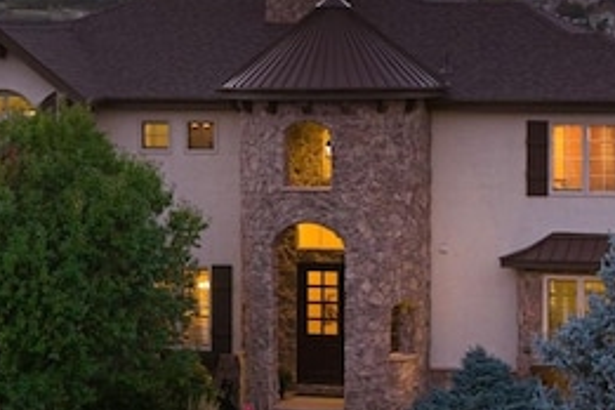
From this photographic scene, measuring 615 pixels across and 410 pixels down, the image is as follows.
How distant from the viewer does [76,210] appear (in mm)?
28471

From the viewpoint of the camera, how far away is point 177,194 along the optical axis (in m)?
35.1

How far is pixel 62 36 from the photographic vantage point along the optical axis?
3659 cm

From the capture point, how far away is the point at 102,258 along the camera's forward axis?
94.6ft

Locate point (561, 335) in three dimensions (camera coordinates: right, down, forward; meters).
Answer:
(3.27, 1.69, 23.72)

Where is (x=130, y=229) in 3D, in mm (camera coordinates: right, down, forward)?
(-2845, 401, 29031)

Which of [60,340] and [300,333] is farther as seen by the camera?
[300,333]

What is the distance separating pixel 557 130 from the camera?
110ft

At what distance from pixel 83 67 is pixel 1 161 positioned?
262 inches

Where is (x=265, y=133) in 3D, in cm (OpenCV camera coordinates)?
(-77, -131, 3307)

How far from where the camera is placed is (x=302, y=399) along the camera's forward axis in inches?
1358

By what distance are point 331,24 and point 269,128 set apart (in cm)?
236

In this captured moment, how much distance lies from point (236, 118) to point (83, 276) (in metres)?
7.64

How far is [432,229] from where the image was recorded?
1342 inches

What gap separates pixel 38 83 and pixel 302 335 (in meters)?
7.09

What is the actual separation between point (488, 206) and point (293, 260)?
3987mm

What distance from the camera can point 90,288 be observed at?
2826cm

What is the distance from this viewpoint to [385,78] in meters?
32.5

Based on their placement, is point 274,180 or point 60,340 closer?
point 60,340

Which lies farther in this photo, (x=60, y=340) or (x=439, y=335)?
(x=439, y=335)

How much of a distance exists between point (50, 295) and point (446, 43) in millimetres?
10760
